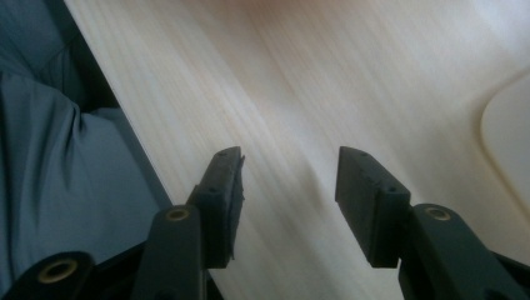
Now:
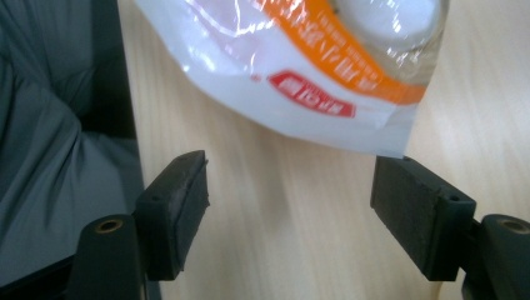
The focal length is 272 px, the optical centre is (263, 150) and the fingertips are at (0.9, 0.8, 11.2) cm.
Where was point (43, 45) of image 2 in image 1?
[10, 40]
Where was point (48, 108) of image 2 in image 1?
[35, 92]
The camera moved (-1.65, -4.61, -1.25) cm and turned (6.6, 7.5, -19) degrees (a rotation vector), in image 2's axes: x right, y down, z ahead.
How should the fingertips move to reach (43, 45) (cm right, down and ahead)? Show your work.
In image 1: (10, 40)
Lens distortion: small
Corrected for the turn = (10, 40) rotated by (-6.6, -7.5, 19) degrees = (5, -23)
Shift in y = -23 - 45 = -68 px
Pixels from centre = -23 - 150 = -173 px
Depth = (focal length * move down - pixels from centre * move ahead) / shift = (272 * (-4.61) - (-173) * (-1.25)) / (-68) = (-1253.92 - 216.25) / (-68) = -1470.17 / (-68) = 21.6 cm
Right of the camera: about -17.7 cm
Down from the camera: about -8.5 cm
Offset = (right, down, depth) - fingertips = (-17.7, -8.5, 21.6) - (0.9, 0.8, 11.2) = (-18.6, -9.3, 10.4) cm
If I closed now, would that point be between the fingertips? no
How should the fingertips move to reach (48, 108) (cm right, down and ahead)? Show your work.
In image 1: (35, 92)
Lens distortion: small
Corrected for the turn = (35, 92) rotated by (-6.6, -7.5, 19) degrees = (8, 36)
Shift in y = 36 - 108 = -72 px
Pixels from centre = 36 - 150 = -114 px
Depth = (focal length * move down - pixels from centre * move ahead) / shift = (272 * (-4.61) - (-114) * (-1.25)) / (-72) = (-1253.92 - 142.5) / (-72) = -1396.42 / (-72) = 19.4 cm
Right of the camera: about -15.6 cm
Down from the camera: about -3.1 cm
Offset = (right, down, depth) - fingertips = (-15.6, -3.1, 19.4) - (0.9, 0.8, 11.2) = (-16.5, -3.9, 8.2) cm
If I closed now, would that point be between the fingertips? no
